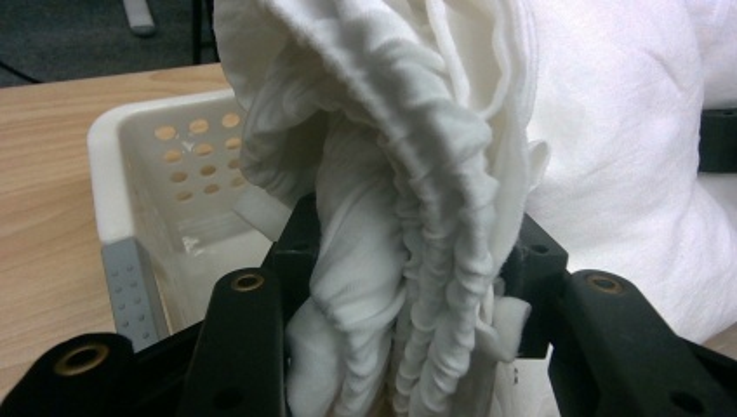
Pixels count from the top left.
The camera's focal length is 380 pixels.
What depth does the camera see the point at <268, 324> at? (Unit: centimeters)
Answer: 6.1 centimeters.
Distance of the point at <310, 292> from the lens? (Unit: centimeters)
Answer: 7.7 centimeters.
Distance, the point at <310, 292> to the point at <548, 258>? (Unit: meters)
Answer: 0.047 meters.
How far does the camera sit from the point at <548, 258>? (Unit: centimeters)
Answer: 7.1 centimeters.
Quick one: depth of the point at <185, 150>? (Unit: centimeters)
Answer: 18.7 centimeters.
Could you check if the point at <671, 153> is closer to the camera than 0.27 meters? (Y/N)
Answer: Y.
